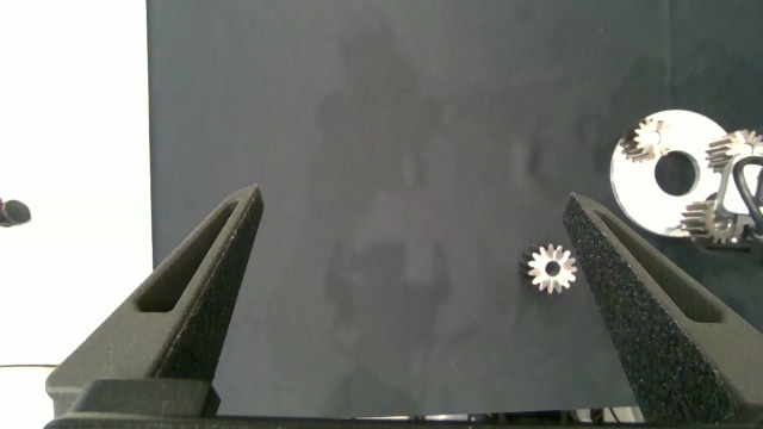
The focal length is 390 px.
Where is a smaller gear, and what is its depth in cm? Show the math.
Pixel: (550, 263)
Edge pixels: (545, 246), (554, 291)
Span in pixels = √((554 − 545)² + (291 − 246)²) = 46 px
True span ≈ 4.8 cm
Distance from the camera = focal length × true span / span in pixels = 390 × 4.8 / 46 = 40.7 cm
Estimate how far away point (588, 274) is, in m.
0.114
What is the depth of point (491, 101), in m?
0.439
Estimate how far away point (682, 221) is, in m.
0.417
